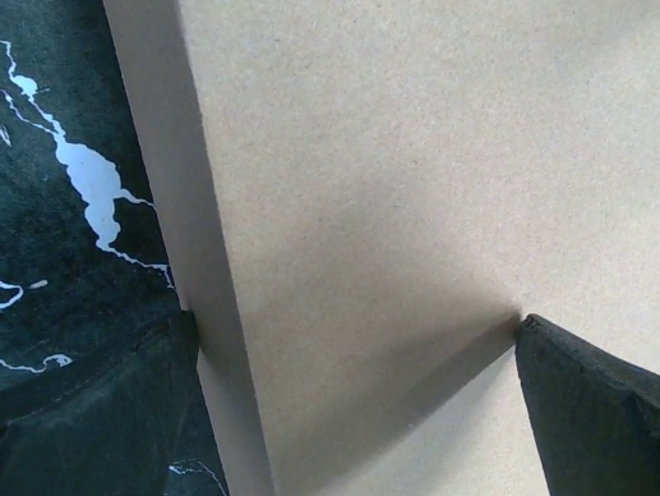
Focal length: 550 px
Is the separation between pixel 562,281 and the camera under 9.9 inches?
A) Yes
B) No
A
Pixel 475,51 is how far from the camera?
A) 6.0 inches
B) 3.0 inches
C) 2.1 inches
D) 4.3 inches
D
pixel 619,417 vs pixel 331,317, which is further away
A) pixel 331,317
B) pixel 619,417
A
